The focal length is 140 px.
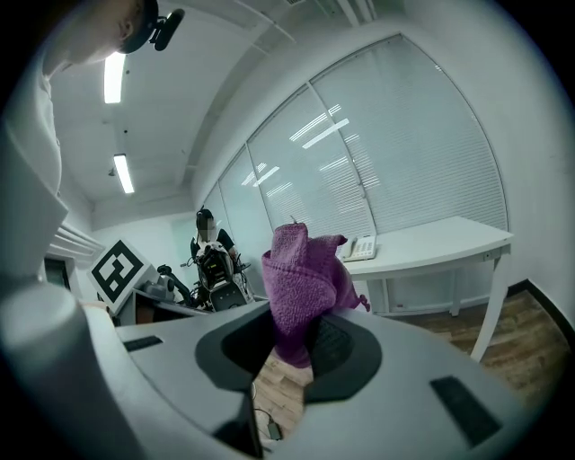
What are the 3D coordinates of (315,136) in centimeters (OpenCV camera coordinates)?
(26.9, -91.1, 113.8)

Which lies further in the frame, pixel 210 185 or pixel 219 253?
pixel 210 185

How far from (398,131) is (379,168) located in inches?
12.89

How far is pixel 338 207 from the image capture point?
3.771ft

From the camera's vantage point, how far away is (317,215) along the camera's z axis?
1300 millimetres

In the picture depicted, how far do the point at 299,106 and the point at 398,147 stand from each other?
1.090 meters

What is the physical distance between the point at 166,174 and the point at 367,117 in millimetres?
4992

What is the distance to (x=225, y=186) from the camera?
2461 mm

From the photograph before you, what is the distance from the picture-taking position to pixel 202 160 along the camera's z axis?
3.087 metres

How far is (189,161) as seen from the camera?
313.6 centimetres

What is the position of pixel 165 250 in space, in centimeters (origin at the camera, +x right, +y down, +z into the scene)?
(-382.5, 61.1, 339.4)

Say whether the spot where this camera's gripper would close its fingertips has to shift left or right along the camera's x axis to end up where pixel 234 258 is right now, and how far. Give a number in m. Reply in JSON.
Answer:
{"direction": "left", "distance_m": 0.583}

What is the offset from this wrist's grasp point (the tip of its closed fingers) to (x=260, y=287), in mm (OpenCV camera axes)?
(-483, 960, 2167)

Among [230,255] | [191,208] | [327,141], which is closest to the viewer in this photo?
[327,141]

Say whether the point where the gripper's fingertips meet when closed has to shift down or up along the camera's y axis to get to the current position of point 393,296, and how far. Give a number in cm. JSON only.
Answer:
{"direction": "down", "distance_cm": 53.1}

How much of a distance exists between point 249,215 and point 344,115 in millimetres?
1744

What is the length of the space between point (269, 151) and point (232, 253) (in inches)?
52.17

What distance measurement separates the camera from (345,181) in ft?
3.485

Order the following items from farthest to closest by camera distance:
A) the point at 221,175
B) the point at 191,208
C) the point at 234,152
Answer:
the point at 191,208 → the point at 221,175 → the point at 234,152

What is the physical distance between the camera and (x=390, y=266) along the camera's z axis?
42.9 cm

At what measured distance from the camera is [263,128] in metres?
1.551

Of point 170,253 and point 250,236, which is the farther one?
point 170,253

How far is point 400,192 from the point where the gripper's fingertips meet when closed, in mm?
1135

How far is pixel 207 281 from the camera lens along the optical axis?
118.9 centimetres

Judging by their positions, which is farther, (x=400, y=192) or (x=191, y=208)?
(x=191, y=208)

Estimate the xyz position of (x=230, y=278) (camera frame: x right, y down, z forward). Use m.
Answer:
(-0.557, 0.469, 1.222)

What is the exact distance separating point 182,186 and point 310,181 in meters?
4.980
